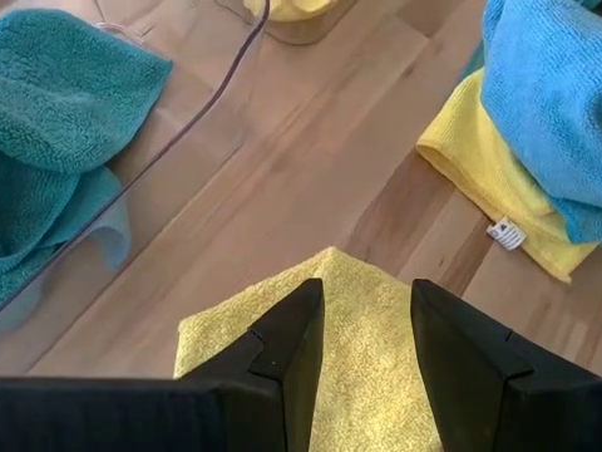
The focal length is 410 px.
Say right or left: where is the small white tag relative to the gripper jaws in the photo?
right
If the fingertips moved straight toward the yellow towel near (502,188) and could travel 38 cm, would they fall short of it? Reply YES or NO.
NO
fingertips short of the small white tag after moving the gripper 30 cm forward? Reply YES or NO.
NO
